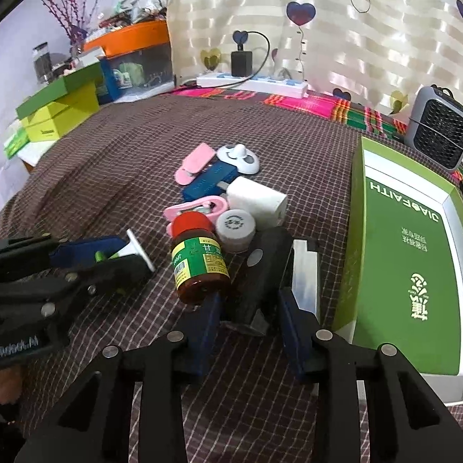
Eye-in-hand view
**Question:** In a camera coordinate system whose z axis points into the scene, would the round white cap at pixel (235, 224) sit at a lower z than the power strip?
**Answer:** Yes

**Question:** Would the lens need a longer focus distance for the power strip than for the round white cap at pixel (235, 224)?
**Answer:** Yes

